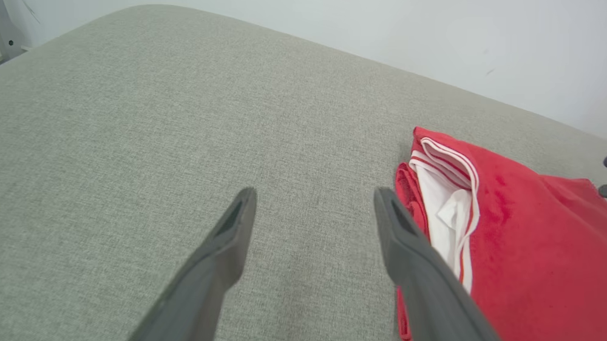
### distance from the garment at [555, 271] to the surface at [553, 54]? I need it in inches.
22.0

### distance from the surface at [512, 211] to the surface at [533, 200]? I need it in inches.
1.0

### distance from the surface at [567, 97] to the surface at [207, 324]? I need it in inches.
31.4

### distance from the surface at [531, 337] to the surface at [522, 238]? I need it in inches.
2.4

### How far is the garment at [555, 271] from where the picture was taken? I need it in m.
0.184

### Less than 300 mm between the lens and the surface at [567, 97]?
No

